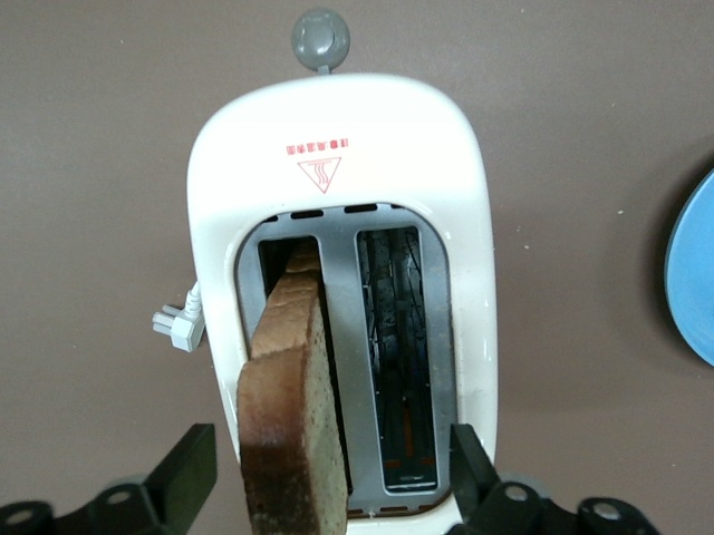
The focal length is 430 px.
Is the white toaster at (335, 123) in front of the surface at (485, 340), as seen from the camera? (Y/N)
Y
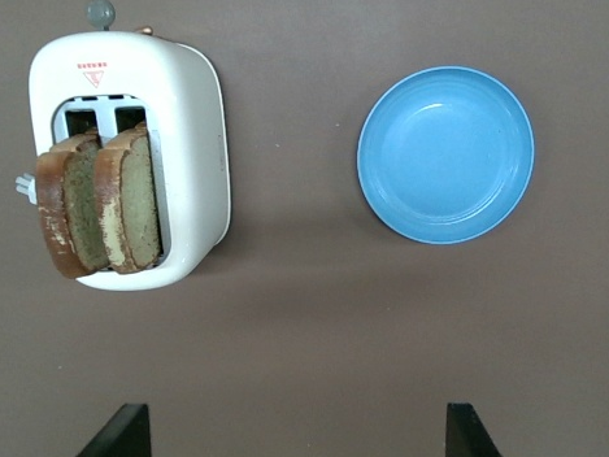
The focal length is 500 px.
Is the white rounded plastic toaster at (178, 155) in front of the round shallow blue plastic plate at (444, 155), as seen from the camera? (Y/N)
Y
